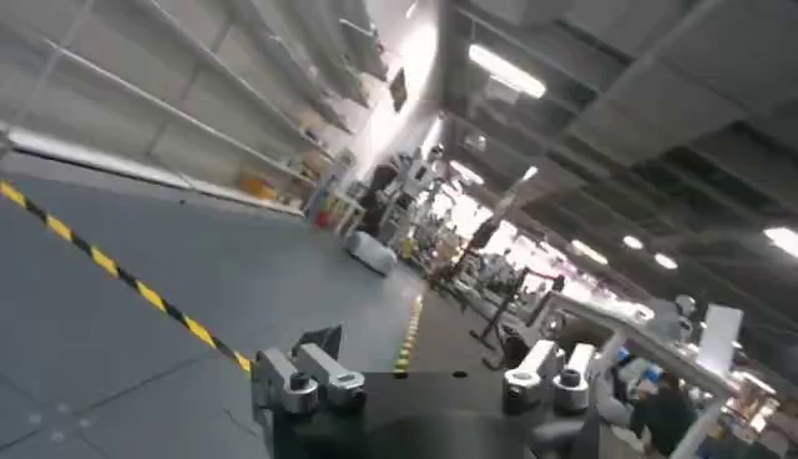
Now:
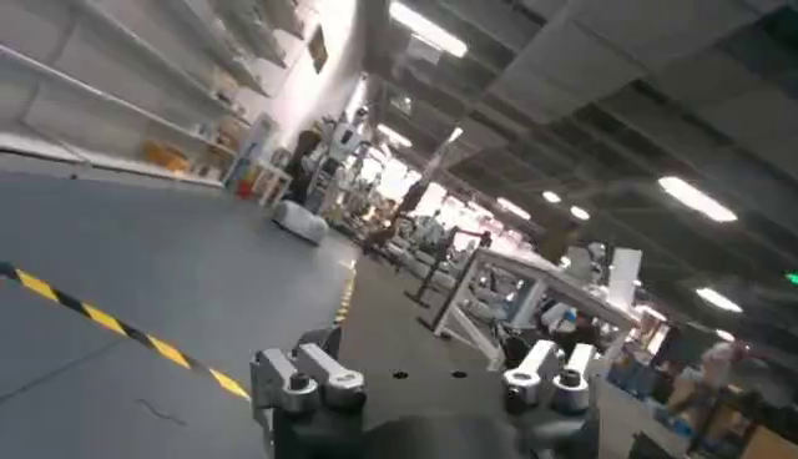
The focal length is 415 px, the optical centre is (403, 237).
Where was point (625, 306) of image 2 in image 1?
[720, 370]
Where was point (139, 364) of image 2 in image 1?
[225, 377]
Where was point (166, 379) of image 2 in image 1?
[247, 394]
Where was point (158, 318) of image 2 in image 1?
[243, 335]
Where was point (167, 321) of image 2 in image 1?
[250, 338]
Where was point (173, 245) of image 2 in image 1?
[258, 267]
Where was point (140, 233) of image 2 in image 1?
[231, 255]
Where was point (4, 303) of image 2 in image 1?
[126, 309]
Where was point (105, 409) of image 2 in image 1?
[196, 415]
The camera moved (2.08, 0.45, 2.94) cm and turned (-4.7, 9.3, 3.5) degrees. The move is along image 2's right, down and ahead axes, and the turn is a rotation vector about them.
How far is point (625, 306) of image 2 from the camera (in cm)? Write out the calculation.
In image 1: (720, 370)
Lens distortion: small
Without the rotation = (720, 370) rotated by (4.7, -9.3, -3.5) degrees = (625, 307)
Shift in y = 307 - 306 = 1 px, too small to triangulate
Depth by eye ≈ 186.2 cm
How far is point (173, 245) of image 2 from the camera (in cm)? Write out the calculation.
In image 1: (258, 267)
Lens distortion: small
Without the rotation = (258, 267) rotated by (4.7, -9.3, -3.5) degrees = (179, 245)
Shift in x = 179 - 173 = 6 px, too small to triangulate
Depth by eye ≈ 193.8 cm
